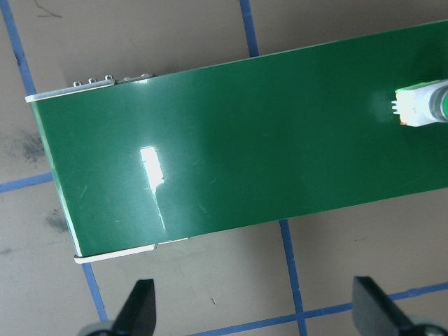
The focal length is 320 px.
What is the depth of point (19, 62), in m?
0.34
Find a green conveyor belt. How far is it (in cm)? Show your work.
Pixel: (232, 155)
Edge pixels: (236, 61), (268, 221)
Size in pixels = √((268 − 236)² + (221 − 61)²) = 163 px
Physical size ≈ 14.9 cm
Distance = focal length × physical size ÷ size in pixels = 320 × 14.9 ÷ 163 = 29.3 cm
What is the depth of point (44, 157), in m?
0.36
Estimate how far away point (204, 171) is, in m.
0.30
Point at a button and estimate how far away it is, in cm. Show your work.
Pixel: (422, 106)
Edge pixels: (418, 84), (424, 124)
Size in pixels = √((424 − 418)² + (124 − 84)²) = 40 px
Physical size ≈ 3.4 cm
Distance = focal length × physical size ÷ size in pixels = 320 × 3.4 ÷ 40 = 27.2 cm
